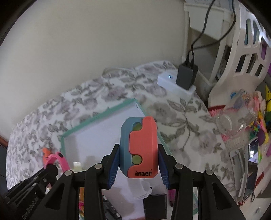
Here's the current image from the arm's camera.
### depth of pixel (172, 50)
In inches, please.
Close to 14.9 in.

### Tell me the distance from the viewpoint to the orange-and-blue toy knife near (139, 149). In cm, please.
That's 10.6 cm.

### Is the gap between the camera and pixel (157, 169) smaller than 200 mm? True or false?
true

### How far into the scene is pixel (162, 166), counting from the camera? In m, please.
Looks like 0.088 m.

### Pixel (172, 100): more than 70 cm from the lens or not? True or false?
false

